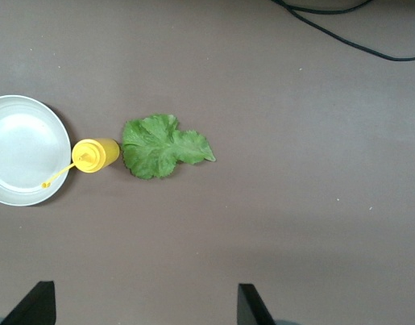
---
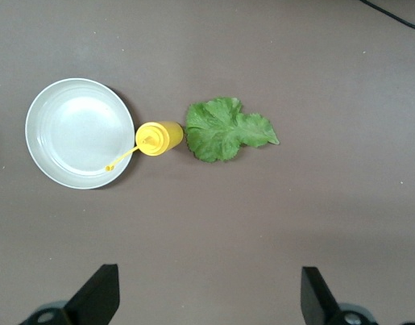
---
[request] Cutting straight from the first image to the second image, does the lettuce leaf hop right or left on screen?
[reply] Right.
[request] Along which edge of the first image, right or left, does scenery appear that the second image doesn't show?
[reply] Right.
